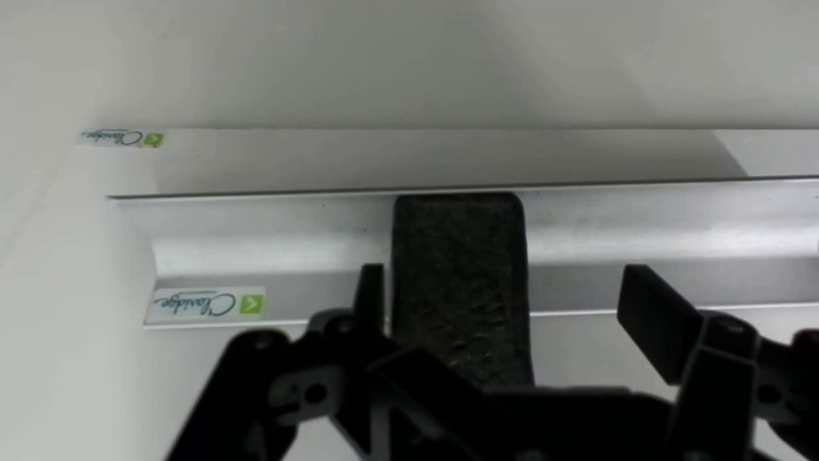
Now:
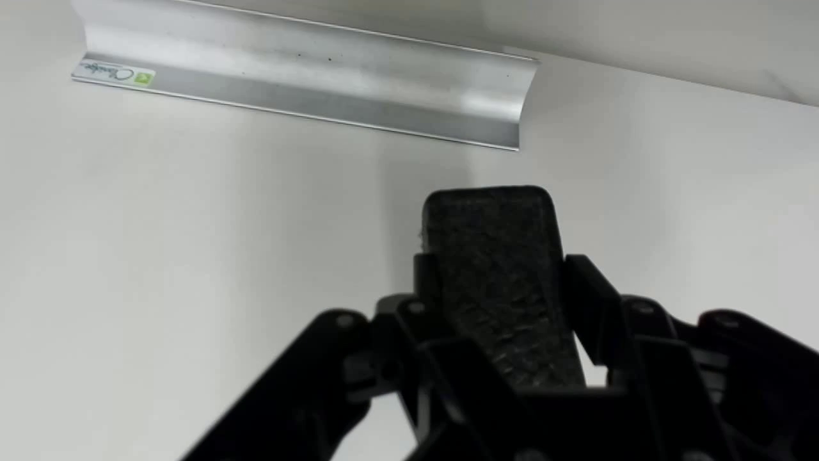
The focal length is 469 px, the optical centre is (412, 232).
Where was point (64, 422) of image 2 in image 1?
out of view
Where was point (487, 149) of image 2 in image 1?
[784, 306]
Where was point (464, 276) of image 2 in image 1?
moved
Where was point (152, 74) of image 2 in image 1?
[262, 294]
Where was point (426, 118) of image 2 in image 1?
[679, 276]
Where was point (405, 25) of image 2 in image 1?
[550, 124]
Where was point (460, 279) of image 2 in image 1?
moved
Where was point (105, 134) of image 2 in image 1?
hidden
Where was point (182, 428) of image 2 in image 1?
out of view
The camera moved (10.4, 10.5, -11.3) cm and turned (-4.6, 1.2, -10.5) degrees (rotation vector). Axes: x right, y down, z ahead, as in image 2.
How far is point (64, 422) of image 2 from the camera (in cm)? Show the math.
Match in image 1: out of view, so can't triangulate
Depth by eye ≈ 21.9 cm
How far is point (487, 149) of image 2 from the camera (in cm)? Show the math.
Match in image 1: (784, 306)
Lens distortion: small
With the camera's turn undone = (784, 306) rotated by (4.6, -1.2, 10.5) degrees = (747, 331)
Disparity in x = 747 − 487 = 260 px
Pixels from centre = 747 − 412 = 335 px
Depth = (focal length × move right − pixels from centre × move ahead) / disparity = (469 × 10.4 − 335 × (-11.3)) / 260 = (4877.6 − (-3785.5)) / 260 = 8663.1 / 260 = 33.3 cm
